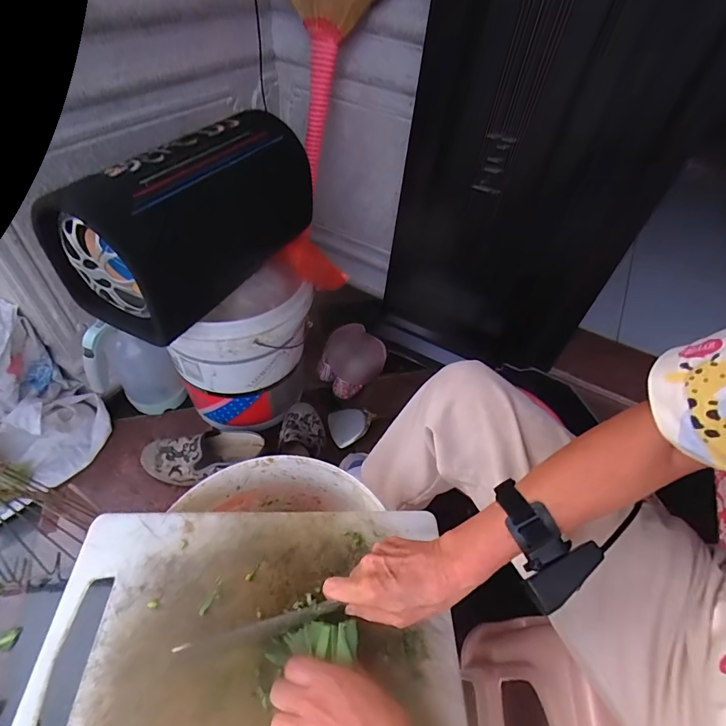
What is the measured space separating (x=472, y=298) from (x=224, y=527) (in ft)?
2.69

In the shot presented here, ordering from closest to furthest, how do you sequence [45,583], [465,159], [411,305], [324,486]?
[324,486]
[45,583]
[465,159]
[411,305]

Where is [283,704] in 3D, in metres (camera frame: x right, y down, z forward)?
(-0.068, 0.292, 0.346)

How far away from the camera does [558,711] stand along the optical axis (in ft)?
1.46

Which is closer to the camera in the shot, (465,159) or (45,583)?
(45,583)

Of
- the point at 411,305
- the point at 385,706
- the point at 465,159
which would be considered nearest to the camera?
the point at 385,706

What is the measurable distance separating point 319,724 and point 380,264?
1054mm

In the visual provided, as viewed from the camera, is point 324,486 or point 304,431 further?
point 304,431

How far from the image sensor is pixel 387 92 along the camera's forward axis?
848 mm

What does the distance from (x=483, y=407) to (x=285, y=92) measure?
905 mm

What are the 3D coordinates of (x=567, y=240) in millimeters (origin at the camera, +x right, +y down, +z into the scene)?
(512, -306, 1013)

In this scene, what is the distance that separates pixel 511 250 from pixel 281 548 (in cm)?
87.9

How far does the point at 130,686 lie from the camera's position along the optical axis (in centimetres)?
37.1

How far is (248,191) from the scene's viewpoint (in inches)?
26.03

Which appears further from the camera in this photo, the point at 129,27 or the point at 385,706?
the point at 129,27

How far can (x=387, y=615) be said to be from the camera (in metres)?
0.35

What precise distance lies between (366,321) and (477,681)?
3.249 feet

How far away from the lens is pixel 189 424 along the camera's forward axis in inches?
37.52

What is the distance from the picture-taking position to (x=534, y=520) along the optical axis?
336mm

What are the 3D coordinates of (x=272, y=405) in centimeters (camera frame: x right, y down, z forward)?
(-21.6, 10.1, 96.7)

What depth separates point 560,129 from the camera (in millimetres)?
865

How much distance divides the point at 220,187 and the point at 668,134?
93.2cm

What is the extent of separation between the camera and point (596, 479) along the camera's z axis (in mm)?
325
